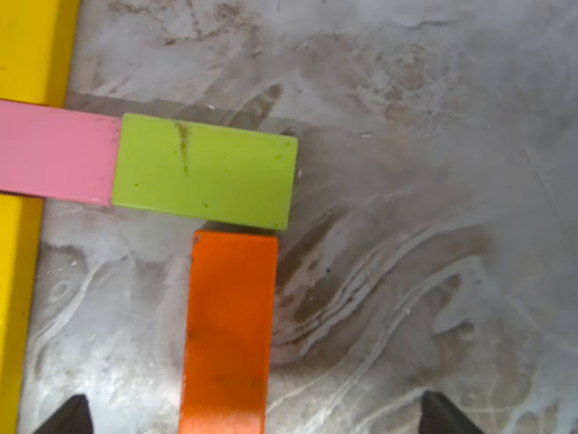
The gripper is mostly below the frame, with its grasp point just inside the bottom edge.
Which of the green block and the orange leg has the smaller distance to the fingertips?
The orange leg.

